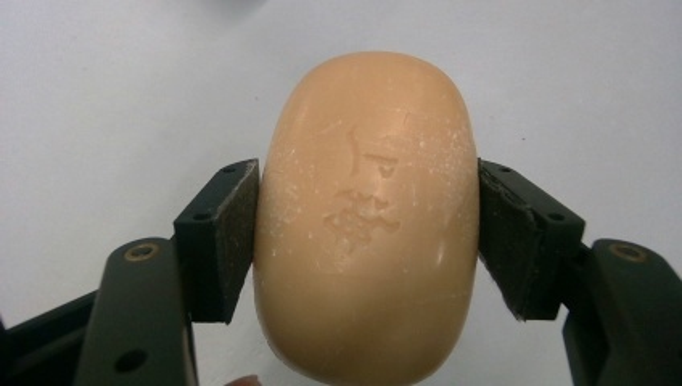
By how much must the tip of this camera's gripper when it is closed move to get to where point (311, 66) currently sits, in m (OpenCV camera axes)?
(-0.022, -0.067, 0.089)

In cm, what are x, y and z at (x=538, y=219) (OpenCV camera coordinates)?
(4.2, 0.6, 7.5)

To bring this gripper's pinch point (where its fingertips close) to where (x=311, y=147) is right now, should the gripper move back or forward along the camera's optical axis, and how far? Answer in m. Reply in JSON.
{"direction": "back", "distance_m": 0.019}

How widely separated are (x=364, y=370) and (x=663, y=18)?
0.840ft

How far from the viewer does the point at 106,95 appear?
0.195 meters

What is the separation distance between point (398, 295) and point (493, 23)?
186mm

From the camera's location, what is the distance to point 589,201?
0.584 ft

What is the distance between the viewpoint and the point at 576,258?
0.074 m

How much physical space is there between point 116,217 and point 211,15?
0.127 m

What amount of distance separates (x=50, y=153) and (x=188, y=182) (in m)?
0.080

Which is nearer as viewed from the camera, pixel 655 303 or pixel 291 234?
pixel 655 303

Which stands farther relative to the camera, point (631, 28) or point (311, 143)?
point (631, 28)

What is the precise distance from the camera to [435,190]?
8.3 centimetres

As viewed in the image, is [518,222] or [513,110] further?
[513,110]

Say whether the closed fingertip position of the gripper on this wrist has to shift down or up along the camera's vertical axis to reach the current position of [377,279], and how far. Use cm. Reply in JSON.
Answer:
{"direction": "down", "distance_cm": 2.4}

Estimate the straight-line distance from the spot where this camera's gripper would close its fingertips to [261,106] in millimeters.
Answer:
106

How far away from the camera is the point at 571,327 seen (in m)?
0.072

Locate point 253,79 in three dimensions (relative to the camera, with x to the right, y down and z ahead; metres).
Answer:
(-0.049, -0.064, 0.195)

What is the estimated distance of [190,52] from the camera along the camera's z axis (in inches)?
7.85

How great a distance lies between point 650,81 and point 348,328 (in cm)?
22.3

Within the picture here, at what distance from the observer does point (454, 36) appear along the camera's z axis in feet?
0.651

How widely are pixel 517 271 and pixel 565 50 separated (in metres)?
0.174

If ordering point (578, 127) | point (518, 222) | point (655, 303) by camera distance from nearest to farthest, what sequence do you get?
point (655, 303), point (518, 222), point (578, 127)

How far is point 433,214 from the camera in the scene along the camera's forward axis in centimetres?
8.2

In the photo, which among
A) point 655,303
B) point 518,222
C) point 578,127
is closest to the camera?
point 655,303

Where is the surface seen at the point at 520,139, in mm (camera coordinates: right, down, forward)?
(96, -29, 186)

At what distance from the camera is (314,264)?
79 mm
